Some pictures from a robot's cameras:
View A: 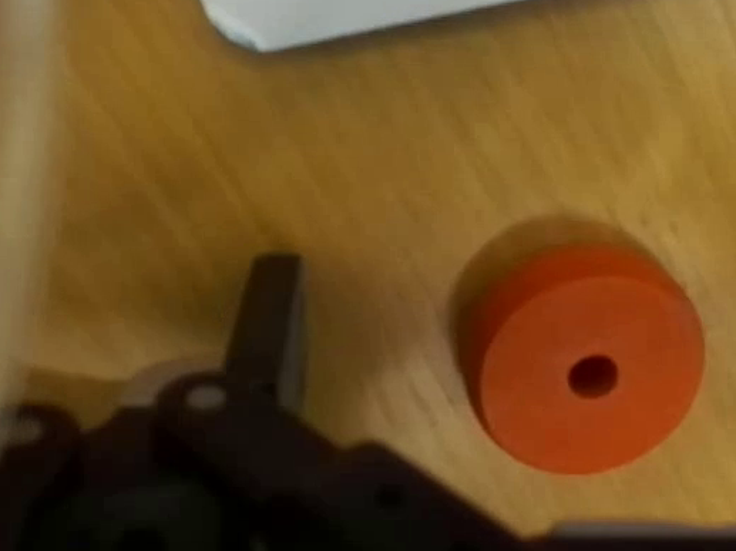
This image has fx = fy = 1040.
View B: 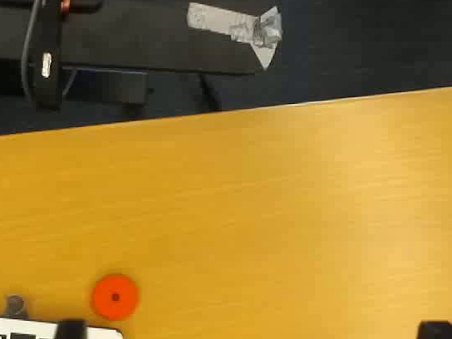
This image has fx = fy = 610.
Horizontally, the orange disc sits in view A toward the right.
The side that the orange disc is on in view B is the left.
